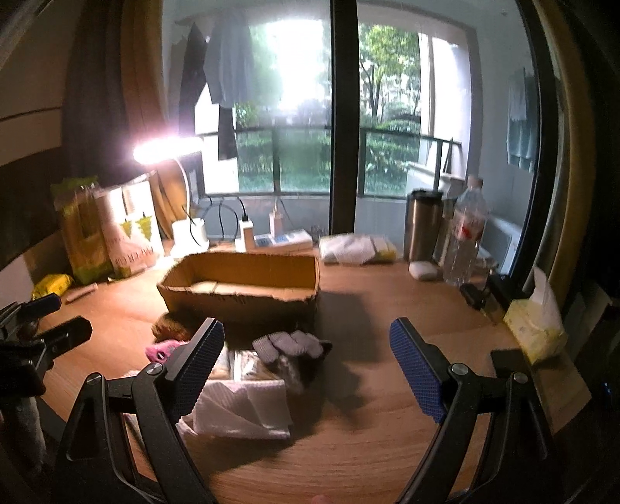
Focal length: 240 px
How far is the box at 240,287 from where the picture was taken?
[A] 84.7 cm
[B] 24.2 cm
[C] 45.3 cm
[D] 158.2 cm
C
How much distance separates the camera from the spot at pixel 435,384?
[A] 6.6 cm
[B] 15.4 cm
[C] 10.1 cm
A
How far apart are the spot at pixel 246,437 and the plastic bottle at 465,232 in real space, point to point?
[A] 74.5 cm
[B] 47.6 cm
B
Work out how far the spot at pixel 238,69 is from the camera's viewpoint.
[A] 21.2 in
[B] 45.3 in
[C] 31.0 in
A
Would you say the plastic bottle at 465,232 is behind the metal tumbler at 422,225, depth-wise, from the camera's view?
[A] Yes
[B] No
B
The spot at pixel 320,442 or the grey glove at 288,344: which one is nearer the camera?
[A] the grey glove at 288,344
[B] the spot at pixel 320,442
B
